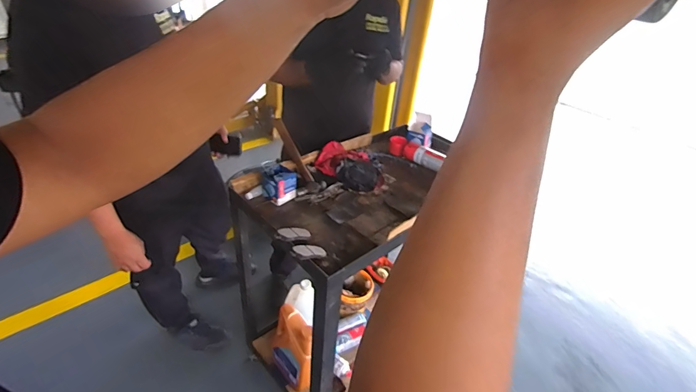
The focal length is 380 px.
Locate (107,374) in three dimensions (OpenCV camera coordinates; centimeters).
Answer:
(-93.4, 69.3, 147.4)

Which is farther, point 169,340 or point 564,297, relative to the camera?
point 564,297

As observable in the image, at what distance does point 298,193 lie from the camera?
1.117m

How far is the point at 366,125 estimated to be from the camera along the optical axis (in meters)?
1.410

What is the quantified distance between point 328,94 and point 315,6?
1033 mm

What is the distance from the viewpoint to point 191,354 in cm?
151.0

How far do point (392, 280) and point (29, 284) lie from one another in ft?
6.587

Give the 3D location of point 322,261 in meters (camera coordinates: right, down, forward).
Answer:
(-0.063, 0.157, 0.914)

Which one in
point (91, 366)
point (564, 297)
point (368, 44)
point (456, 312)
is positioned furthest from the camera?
point (564, 297)

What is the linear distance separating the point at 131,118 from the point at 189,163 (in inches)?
38.78

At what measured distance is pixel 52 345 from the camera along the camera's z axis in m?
1.505

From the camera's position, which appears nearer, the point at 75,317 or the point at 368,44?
the point at 368,44

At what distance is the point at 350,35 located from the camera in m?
1.241

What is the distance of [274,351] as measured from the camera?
1384mm

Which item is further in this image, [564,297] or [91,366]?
[564,297]

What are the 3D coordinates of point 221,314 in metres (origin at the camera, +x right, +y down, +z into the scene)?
(-0.555, 0.522, 1.671)

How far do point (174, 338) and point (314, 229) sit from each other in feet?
3.112

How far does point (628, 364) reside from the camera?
5.269ft

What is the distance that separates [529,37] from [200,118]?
244mm

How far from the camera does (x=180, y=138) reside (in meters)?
0.318

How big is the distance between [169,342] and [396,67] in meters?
1.412

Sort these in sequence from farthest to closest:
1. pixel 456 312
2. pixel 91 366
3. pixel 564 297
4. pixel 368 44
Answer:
pixel 564 297
pixel 91 366
pixel 368 44
pixel 456 312

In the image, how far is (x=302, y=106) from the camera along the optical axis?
1.283m
